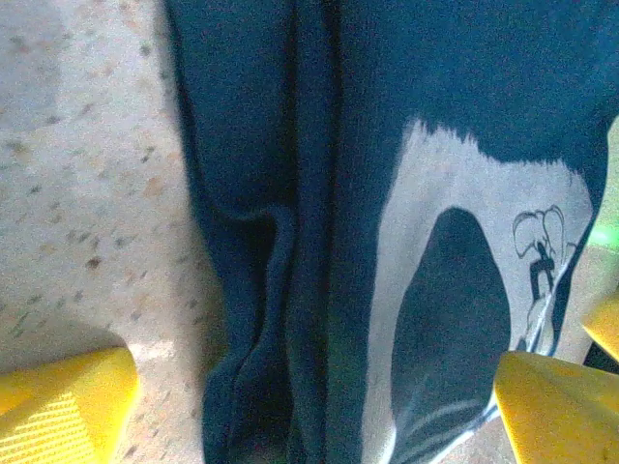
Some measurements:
Say which is nearer to the lens: the point at (516, 403) or the point at (34, 431). Use a full sentence.
Answer: Comparing the point at (516, 403) with the point at (34, 431), the nearer to the camera is the point at (34, 431).
how far away is the point at (541, 391) from the camera in this shot
In mm, please. Use a full sentence.
Answer: The point at (541, 391) appears at a camera distance of 76mm.
camera to the point at (615, 189) distance pls
In mm, please. Use a full sentence.
Answer: Along the camera's viewing axis, the point at (615, 189) is 375mm out.
